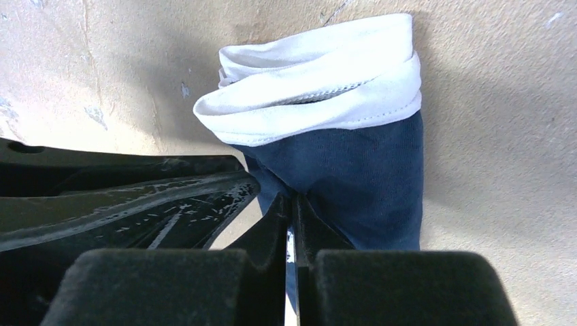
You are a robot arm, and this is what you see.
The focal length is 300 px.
> distance from camera to the spot at pixel column 220, row 109 in cm?
10.2 cm
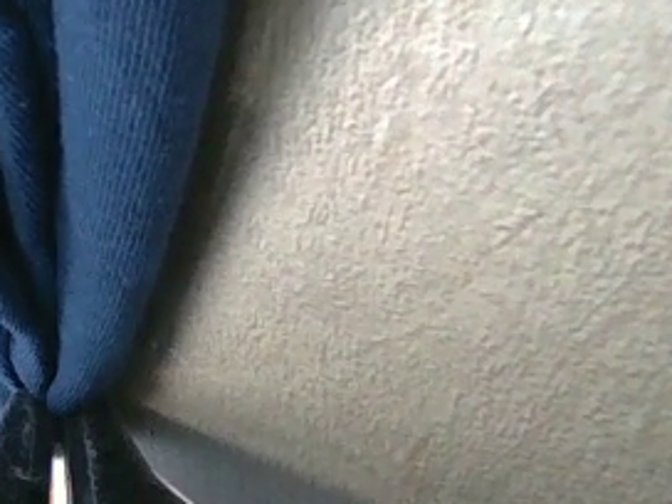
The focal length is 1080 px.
> distance from camera to the spot at pixel column 571, row 277 in cm?
7.3 cm
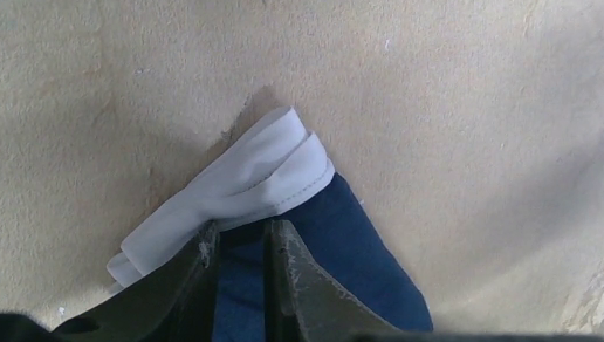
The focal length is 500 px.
> distance from camera to the spot at pixel column 562, row 252 in cm?
27.2 cm
